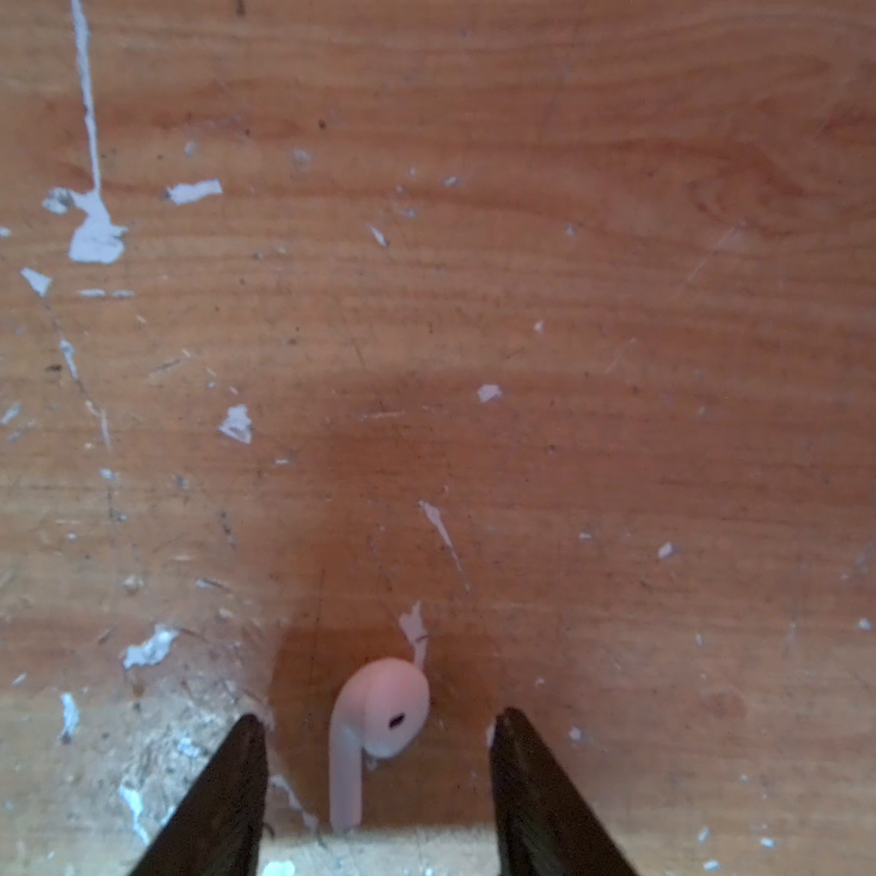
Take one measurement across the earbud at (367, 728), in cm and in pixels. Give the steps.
Real size ≈ 3.0 cm
Edge pixels: (330, 787), (411, 663)
Size in the image = √((411 - 330)² + (787 - 663)²) = 148 px
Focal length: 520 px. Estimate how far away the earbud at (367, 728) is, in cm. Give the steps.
Depth = focal length · real size / size in the image = 520 · 3.0 / 148 = 10.5 cm
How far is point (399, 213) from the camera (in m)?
0.103
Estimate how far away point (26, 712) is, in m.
0.102
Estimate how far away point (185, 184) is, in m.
0.101
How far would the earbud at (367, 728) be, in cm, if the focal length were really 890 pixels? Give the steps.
Depth = focal length · real size / size in the image = 890 · 3.0 / 148 = 18.0 cm
